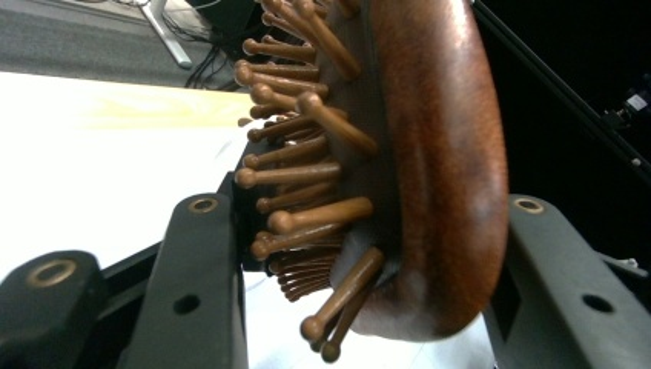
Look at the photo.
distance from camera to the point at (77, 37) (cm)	130.4
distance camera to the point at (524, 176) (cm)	133.3
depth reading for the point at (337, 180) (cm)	8.5
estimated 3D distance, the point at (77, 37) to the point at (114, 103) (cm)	126.8
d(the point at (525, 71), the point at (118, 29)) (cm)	171.2
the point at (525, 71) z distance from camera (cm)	118.9
